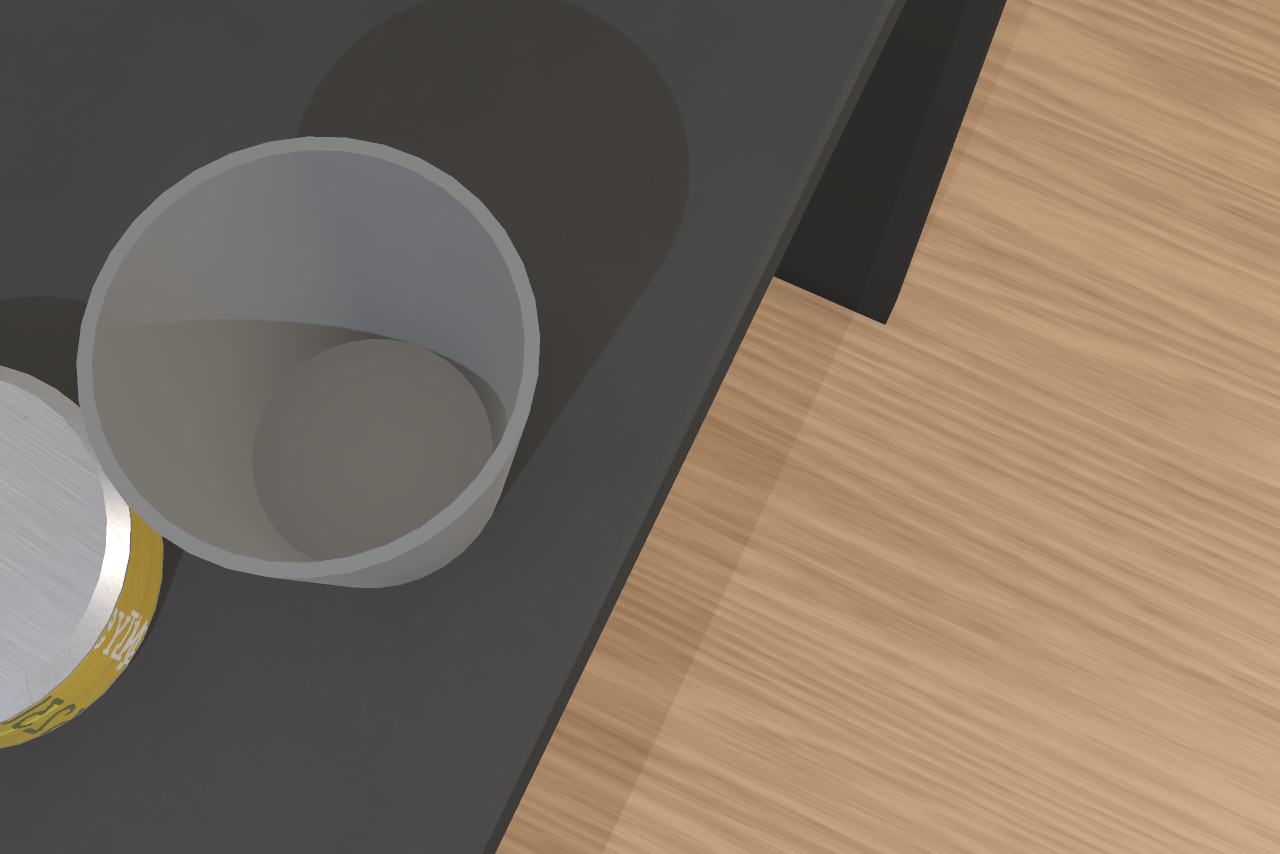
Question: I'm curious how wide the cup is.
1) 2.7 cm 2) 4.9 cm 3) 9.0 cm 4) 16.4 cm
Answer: 3

